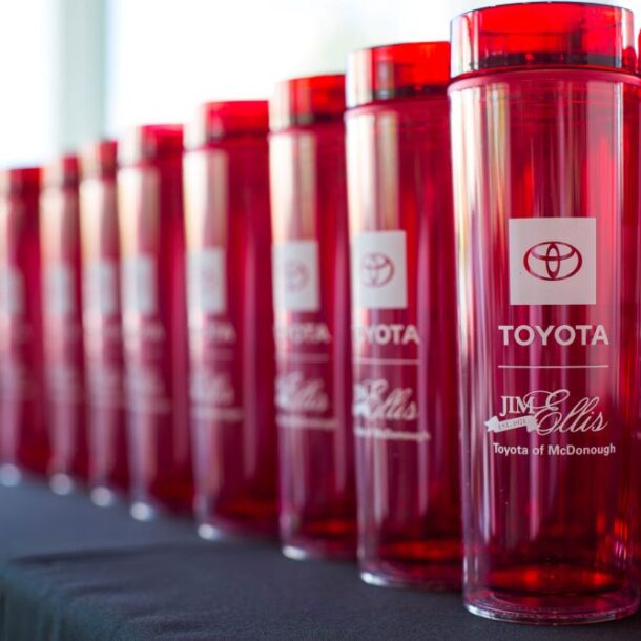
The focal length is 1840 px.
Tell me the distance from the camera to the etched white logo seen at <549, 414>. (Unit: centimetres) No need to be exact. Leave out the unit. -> 63
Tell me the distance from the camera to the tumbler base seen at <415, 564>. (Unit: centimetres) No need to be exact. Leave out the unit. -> 70
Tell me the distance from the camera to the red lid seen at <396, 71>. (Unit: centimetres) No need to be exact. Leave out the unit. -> 70
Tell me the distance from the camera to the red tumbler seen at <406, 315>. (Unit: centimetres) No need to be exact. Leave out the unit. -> 70
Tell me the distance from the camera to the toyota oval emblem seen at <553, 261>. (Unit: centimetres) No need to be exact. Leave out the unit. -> 63
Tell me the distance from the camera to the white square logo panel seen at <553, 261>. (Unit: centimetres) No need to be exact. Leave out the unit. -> 63
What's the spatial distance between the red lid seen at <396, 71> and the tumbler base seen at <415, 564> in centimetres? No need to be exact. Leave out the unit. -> 19
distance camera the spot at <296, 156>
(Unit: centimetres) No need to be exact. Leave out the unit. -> 77
